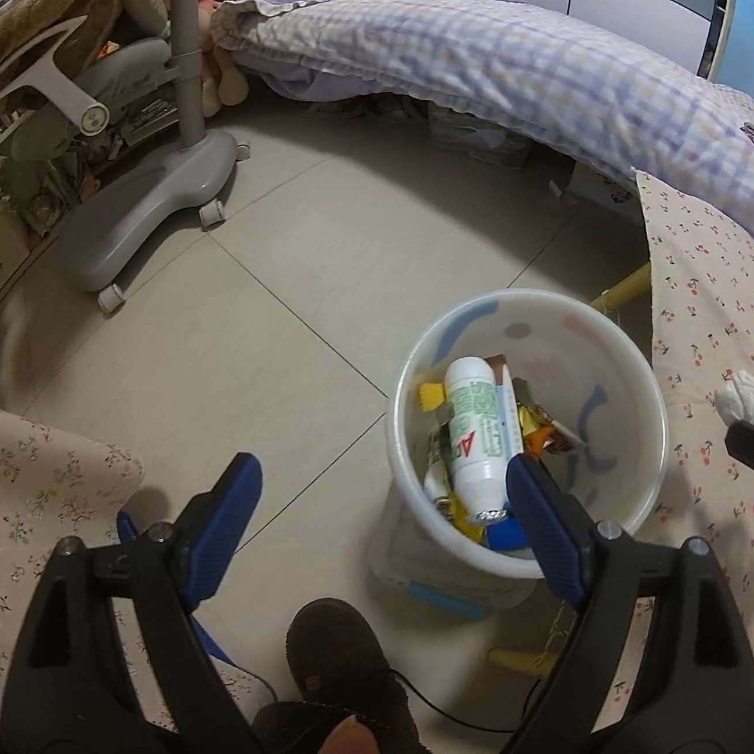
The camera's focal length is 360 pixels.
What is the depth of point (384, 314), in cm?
59.4
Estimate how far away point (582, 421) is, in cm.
28.4
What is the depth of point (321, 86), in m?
0.727
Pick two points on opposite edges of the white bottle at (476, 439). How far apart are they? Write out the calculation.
Physical size: about 3.3 cm
Edges: (450, 442), (502, 438)
Size in the image = sqrt((502 - 450)^2 + (442 - 438)^2) = 52 px
